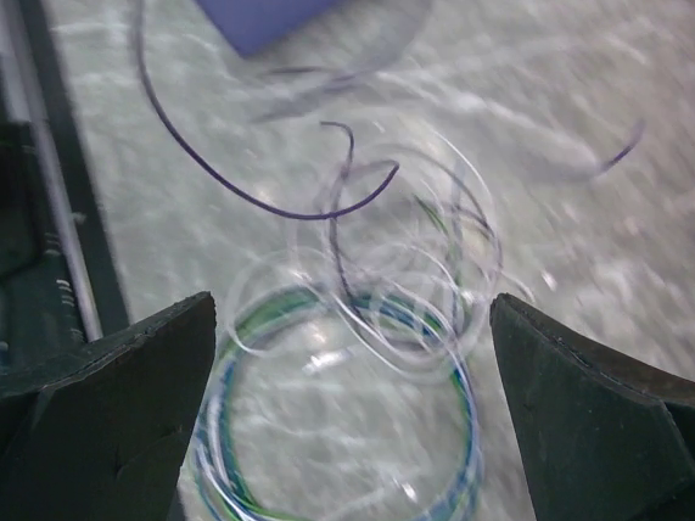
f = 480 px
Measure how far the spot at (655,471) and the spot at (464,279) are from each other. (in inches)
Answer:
8.6 in.
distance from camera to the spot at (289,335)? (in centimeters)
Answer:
30.0 cm.
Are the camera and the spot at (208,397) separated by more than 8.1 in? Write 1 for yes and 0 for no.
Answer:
1
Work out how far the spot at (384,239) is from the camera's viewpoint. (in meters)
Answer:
0.296 m.
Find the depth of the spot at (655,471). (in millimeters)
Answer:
63 mm.
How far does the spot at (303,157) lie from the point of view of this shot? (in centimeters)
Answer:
31.9 cm.
